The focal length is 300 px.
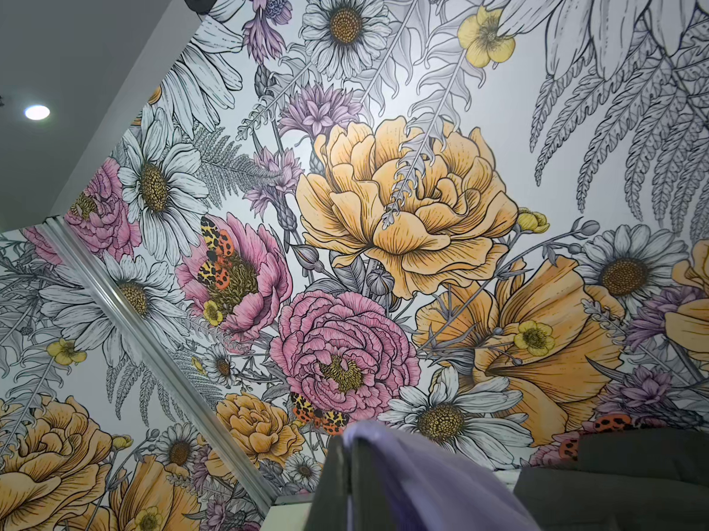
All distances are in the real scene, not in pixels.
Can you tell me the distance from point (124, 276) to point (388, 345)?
692 mm

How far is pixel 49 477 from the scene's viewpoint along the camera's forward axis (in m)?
0.563

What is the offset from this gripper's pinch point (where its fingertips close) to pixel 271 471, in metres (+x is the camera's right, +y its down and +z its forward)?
(-0.248, 0.526, 0.774)

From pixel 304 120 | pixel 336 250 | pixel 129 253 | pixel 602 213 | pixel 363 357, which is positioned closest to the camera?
pixel 602 213

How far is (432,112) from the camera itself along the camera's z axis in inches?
17.15

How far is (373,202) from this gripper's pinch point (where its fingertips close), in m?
0.441

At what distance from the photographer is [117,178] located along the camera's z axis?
2.153ft

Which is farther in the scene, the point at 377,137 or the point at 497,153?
the point at 377,137

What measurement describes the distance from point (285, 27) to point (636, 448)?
81.1 centimetres

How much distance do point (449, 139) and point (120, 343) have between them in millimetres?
889

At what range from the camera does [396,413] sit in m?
0.636

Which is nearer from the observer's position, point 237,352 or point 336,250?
point 336,250

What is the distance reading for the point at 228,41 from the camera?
0.493 metres

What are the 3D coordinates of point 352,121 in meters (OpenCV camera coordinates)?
(-0.003, -0.207, 0.474)

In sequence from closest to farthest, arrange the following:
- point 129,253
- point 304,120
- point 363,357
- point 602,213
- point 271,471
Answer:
point 602,213 → point 304,120 → point 363,357 → point 129,253 → point 271,471

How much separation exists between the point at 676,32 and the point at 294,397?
827mm

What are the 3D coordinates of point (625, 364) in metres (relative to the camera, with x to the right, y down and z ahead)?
(0.421, 0.145, 0.465)

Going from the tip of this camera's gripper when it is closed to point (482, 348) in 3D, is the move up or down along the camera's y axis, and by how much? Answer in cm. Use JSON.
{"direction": "down", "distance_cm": 8.4}

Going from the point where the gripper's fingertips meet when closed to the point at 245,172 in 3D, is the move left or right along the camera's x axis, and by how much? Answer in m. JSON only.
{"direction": "left", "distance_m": 0.201}

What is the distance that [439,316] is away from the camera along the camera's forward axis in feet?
1.751

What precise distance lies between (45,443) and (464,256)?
885 mm

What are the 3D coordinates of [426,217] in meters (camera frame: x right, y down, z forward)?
(0.115, -0.070, 0.485)

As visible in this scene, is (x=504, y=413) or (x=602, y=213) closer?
(x=602, y=213)

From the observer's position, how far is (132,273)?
0.744 m

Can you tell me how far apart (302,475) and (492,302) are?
71.0 cm

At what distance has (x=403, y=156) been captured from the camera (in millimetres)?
467

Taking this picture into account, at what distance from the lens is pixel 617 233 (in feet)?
1.356
